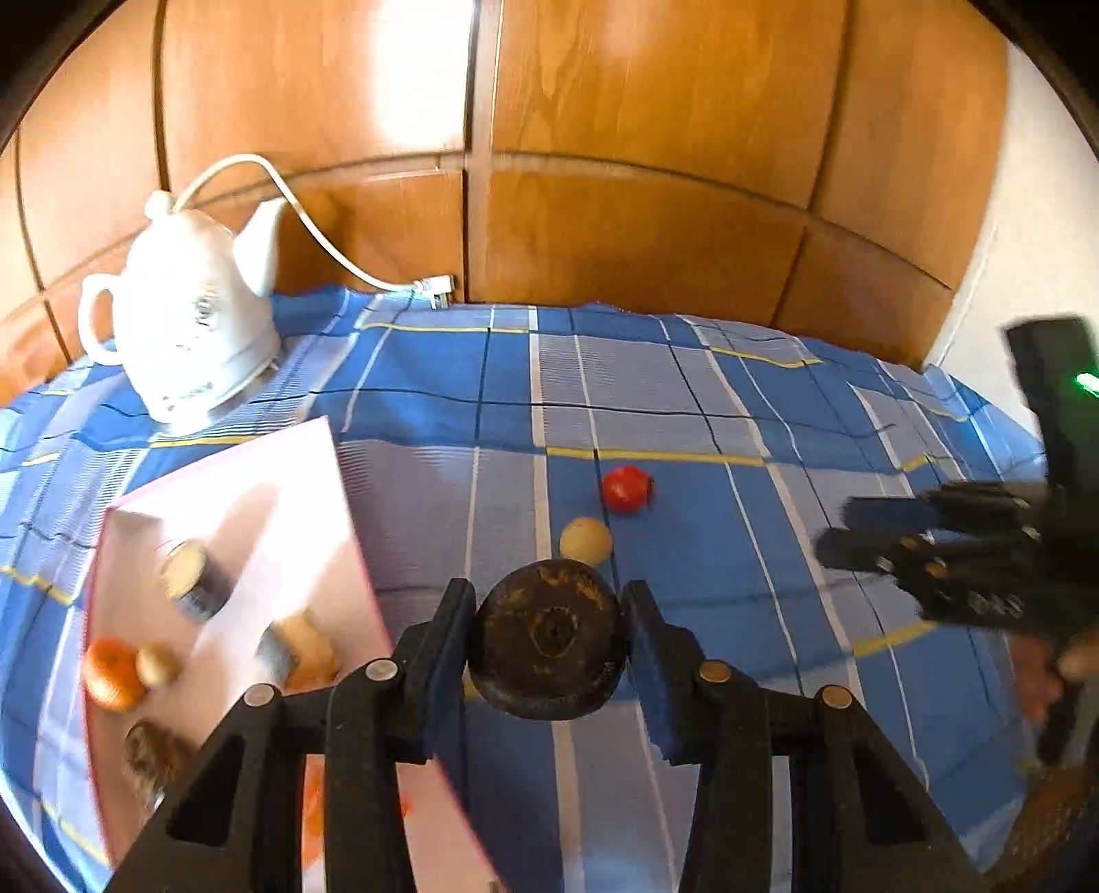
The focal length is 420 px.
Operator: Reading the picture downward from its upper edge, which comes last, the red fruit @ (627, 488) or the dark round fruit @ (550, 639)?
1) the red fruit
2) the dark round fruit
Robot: 2
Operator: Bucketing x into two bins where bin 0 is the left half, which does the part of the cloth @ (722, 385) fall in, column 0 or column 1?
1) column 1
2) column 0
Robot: 1
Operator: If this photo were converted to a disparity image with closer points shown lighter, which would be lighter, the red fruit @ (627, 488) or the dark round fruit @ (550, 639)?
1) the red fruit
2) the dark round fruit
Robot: 2
